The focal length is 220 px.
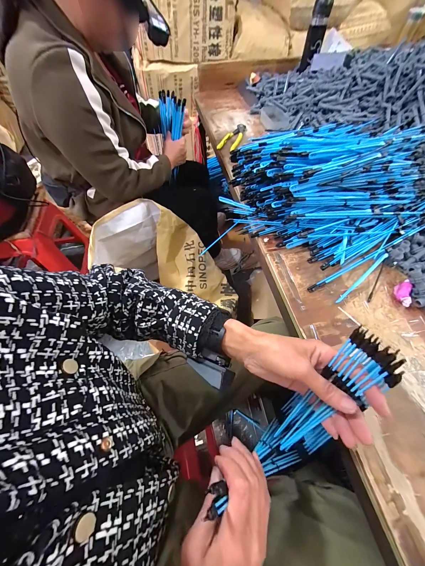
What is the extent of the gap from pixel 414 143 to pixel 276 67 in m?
0.94

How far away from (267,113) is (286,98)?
103 millimetres

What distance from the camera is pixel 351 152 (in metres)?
0.41

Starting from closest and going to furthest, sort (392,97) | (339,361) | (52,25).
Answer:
(339,361), (52,25), (392,97)

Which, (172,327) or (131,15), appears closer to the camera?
(172,327)

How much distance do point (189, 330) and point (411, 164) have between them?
0.53 metres

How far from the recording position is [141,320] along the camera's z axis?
1.007 feet

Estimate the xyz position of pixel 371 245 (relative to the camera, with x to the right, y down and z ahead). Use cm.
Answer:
(30.1, -7.1, 41.8)

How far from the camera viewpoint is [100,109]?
0.50m

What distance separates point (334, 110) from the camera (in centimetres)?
71.7

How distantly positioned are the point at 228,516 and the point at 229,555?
2.3 cm

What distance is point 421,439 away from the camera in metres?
0.28

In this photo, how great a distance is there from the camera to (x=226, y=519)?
19.4 cm

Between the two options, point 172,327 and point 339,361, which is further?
point 172,327

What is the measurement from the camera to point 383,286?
0.41 m

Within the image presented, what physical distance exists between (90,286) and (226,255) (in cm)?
87.0

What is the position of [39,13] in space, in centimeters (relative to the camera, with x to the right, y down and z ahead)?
(-33.5, -52.2, 42.7)

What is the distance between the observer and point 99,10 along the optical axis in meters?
0.51

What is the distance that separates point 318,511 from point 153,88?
8.474 ft

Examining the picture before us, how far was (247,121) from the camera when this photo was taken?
82.8cm

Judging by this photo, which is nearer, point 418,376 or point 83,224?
point 418,376

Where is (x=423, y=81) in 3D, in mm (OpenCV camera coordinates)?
(583, -557, 609)

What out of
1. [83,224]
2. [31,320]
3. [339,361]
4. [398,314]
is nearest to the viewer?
[31,320]
